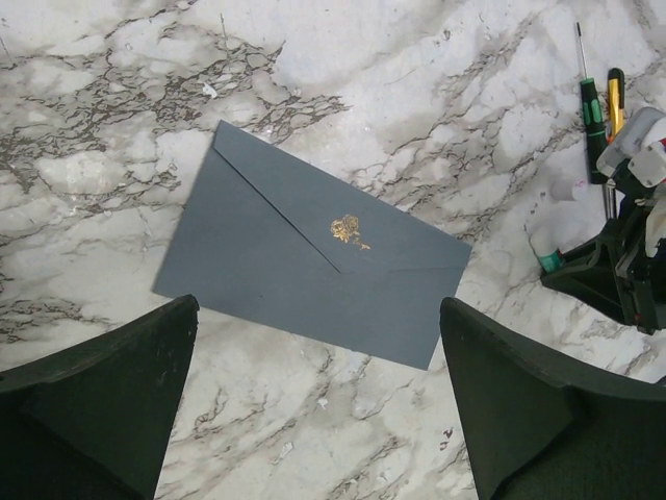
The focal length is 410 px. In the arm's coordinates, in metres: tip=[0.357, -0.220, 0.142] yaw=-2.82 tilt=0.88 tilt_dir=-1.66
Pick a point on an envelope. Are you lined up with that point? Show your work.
Envelope: at (283, 247)
Going straight down, the gripper lands at: (240, 269)
Offset right in the image ~ 0.028 m
Offset up in the image ~ 0.014 m
Image right, in the arm's axes = (cos(yaw), sin(yaw)) = (cos(-2.82), sin(-2.82)) = (-0.949, -0.316)
Image up, in the arm's axes = (-sin(yaw), cos(yaw)) = (0.316, -0.949)
Move = offset right * image right + offset up * image up = 0.028 * (-0.949, -0.316) + 0.014 * (0.316, -0.949) = (-0.022, -0.022) m
Goal = tip + move = (0.357, -0.220) + (-0.022, -0.022) = (0.335, -0.242) m
Distance to move = sqrt((-0.022)**2 + (-0.022)**2) = 0.031 m
Lined up (within 0.02 m)? 0.031 >= 0.02, so no
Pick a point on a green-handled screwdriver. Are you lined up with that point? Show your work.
Green-handled screwdriver: at (593, 117)
Going straight down, the gripper lands at: (240, 269)
Offset right in the image ~ 0.324 m
Offset up in the image ~ 0.128 m
Image right, in the arm's axes = (cos(yaw), sin(yaw)) = (cos(-2.82), sin(-2.82)) = (-0.949, -0.316)
Image up, in the arm's axes = (-sin(yaw), cos(yaw)) = (0.316, -0.949)
Move = offset right * image right + offset up * image up = 0.324 * (-0.949, -0.316) + 0.128 * (0.316, -0.949) = (-0.267, -0.224) m
Goal = tip + move = (0.357, -0.220) + (-0.267, -0.224) = (0.090, -0.444) m
Distance to move = sqrt((-0.267)**2 + (-0.224)**2) = 0.349 m
Lined up (within 0.02 m)? 0.349 >= 0.02, so no
